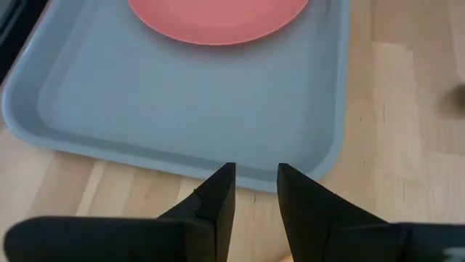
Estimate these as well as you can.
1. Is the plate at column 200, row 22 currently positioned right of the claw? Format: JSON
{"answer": false}
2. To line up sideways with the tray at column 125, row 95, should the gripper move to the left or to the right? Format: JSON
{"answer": "left"}
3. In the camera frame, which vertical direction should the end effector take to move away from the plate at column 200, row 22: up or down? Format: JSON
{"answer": "down"}
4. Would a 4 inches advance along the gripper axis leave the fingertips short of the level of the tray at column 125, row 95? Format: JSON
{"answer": true}
